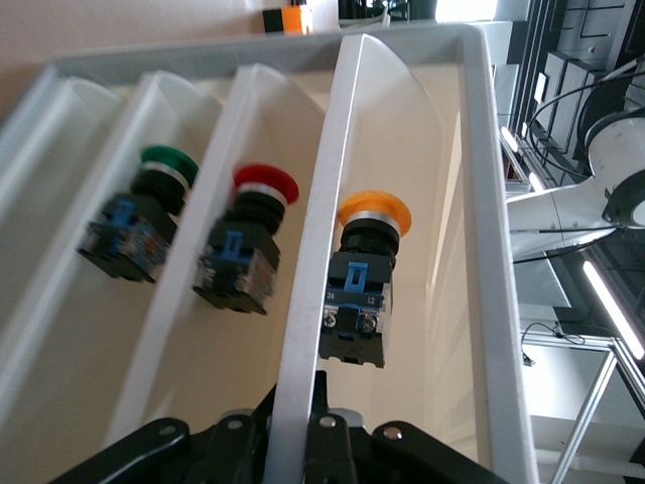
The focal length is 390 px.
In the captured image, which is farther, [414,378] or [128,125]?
[414,378]

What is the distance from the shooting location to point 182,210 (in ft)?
0.781

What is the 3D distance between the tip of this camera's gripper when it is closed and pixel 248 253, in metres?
0.073

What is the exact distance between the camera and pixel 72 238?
19.5 cm

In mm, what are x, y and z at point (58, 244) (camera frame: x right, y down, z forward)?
(-133, -1, 193)

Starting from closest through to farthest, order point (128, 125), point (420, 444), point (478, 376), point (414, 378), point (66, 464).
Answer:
point (420, 444) < point (478, 376) < point (66, 464) < point (128, 125) < point (414, 378)

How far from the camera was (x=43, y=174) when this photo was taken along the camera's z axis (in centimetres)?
24.3

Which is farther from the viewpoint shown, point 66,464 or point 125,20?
point 125,20

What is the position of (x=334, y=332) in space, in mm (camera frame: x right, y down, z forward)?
(4, 38, 174)

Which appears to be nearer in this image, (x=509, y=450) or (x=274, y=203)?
(x=509, y=450)

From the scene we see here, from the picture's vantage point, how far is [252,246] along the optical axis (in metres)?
0.197

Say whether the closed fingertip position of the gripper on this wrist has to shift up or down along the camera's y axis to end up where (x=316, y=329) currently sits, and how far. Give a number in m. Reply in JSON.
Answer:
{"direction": "up", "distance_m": 0.032}

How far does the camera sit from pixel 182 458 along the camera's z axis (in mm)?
105

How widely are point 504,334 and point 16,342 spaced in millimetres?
197

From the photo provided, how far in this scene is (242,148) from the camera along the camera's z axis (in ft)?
0.739

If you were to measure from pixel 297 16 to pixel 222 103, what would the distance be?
1.467 feet

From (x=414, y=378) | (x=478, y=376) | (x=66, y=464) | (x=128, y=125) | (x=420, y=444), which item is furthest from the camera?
(x=414, y=378)

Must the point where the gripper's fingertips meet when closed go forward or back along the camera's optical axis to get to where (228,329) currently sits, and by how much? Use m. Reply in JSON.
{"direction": "forward", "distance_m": 0.043}

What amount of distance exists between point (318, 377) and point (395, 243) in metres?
0.083

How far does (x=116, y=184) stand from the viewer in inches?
8.71

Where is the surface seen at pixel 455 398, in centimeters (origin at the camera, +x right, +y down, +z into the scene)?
(5.9, 7.0, 17.8)

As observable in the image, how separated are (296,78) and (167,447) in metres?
0.216

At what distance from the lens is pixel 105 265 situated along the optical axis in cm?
20.8

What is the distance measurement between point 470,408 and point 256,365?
5.01 inches

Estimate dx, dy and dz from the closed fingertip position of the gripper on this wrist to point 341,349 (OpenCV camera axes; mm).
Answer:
(18, -14, 20)

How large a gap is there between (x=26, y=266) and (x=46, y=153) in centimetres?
7.3

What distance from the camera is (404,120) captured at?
0.251 m
